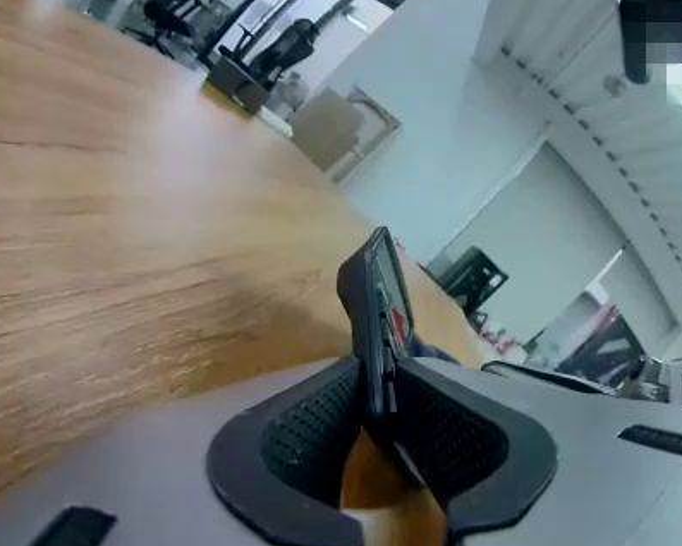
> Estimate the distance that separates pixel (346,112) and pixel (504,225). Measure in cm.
211.0 centimeters
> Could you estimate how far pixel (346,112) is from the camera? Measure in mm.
2395 millimeters
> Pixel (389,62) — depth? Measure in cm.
223.6 centimeters
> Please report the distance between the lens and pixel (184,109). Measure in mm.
321 millimeters
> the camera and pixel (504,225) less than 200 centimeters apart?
No
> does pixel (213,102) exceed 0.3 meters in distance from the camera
Yes
